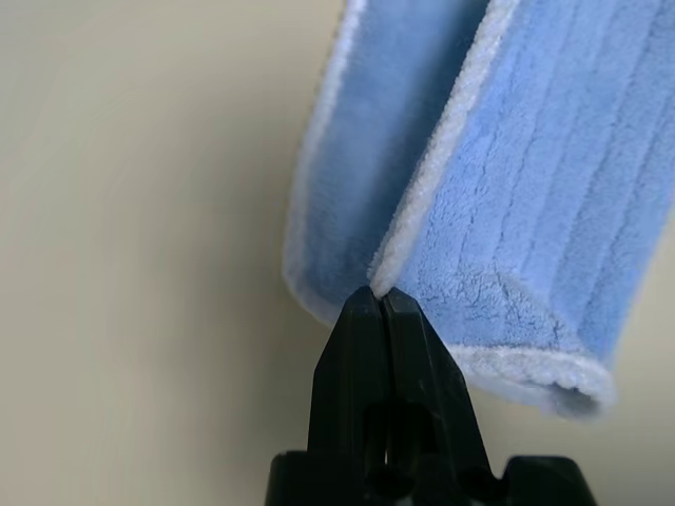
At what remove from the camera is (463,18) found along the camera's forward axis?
143 millimetres

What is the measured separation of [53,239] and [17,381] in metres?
0.072

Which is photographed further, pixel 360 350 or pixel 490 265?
pixel 490 265

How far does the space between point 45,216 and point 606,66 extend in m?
0.237

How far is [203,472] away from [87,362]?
7.4 centimetres

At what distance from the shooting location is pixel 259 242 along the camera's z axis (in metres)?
0.175

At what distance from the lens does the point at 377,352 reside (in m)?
0.083

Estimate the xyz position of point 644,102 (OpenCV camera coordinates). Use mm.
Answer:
(110, -54, 141)

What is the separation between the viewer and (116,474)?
0.635ft

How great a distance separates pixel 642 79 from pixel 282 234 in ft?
0.470

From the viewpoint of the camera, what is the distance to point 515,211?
5.67 inches

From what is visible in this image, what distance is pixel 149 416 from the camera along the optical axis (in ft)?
0.619

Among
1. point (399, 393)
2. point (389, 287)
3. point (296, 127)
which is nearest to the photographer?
point (399, 393)

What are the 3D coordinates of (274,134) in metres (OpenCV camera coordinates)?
(-0.024, -0.051, 0.170)

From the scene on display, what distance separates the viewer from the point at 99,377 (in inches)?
7.50

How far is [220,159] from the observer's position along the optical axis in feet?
0.572

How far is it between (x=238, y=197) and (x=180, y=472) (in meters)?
0.129

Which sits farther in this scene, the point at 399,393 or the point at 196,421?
the point at 196,421

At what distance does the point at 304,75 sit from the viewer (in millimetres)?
166

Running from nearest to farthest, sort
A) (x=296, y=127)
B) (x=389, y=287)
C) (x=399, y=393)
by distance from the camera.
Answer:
(x=399, y=393)
(x=389, y=287)
(x=296, y=127)

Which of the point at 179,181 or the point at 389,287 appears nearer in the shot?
the point at 389,287

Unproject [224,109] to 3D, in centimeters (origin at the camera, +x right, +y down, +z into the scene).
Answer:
(-4.5, -6.2, 17.2)

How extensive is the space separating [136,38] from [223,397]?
161mm
